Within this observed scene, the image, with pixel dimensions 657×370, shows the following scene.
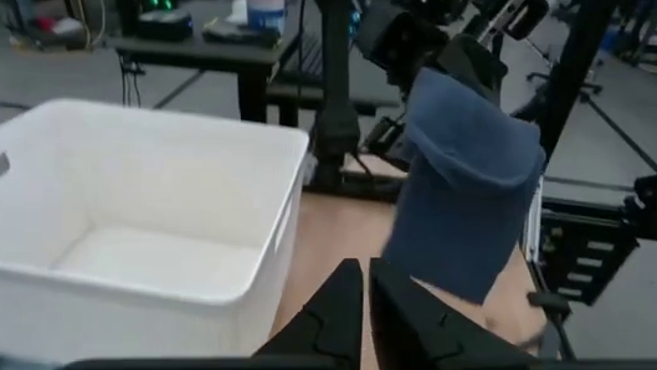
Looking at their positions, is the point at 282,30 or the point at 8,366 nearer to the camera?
the point at 8,366

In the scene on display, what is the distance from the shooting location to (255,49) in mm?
1098

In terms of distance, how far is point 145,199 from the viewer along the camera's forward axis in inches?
24.33

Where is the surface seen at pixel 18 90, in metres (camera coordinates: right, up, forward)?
(-2.534, 0.774, 3.251)

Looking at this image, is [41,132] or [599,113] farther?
[599,113]

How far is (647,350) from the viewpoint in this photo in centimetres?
158.4

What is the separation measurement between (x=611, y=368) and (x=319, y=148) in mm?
735

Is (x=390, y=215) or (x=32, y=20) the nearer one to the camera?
(x=390, y=215)

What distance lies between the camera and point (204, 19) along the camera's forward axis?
47.77 inches

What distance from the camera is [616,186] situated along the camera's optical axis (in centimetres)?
270.0

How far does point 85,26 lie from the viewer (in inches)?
172.26

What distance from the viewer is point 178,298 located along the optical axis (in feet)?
0.960

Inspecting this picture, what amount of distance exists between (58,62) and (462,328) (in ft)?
15.512

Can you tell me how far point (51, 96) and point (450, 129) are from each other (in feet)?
12.445

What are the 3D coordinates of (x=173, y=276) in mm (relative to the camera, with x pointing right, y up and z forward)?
(-228, -134, 582)

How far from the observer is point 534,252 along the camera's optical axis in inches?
27.09

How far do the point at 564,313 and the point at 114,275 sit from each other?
0.662m
